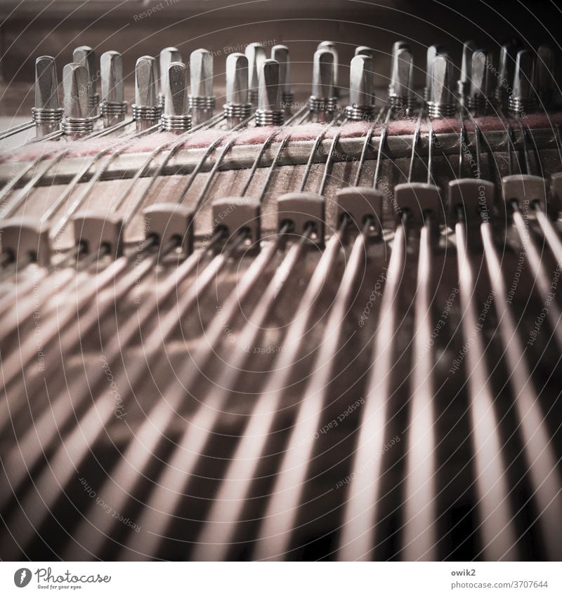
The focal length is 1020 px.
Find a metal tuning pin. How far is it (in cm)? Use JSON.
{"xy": [46, 97], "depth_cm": 41.6}
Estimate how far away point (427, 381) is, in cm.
40.3
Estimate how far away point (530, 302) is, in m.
0.414
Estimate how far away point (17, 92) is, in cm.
41.5
